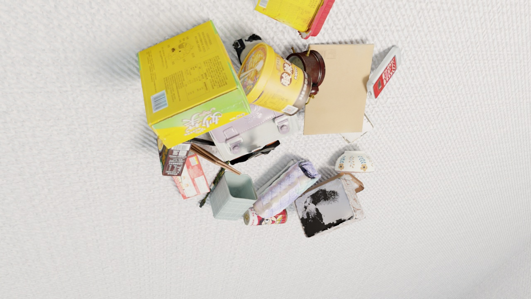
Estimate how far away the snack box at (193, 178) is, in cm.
97.8
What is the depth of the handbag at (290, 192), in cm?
108.8
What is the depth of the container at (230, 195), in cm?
105.2
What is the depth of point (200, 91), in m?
0.636
